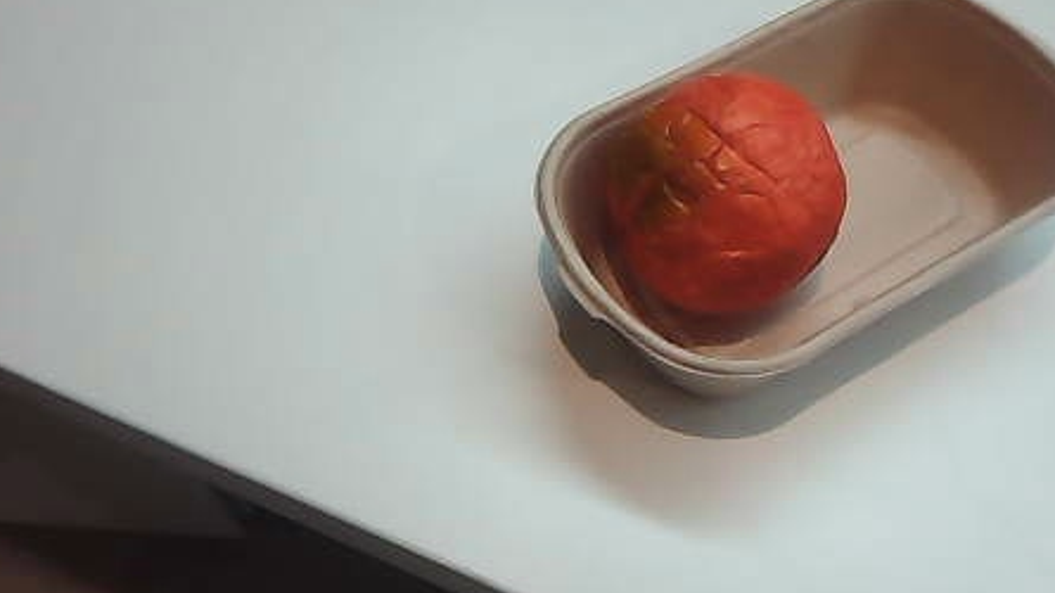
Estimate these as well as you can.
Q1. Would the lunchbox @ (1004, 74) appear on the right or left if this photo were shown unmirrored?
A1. right

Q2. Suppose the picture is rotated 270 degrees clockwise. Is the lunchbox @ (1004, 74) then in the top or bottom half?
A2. top

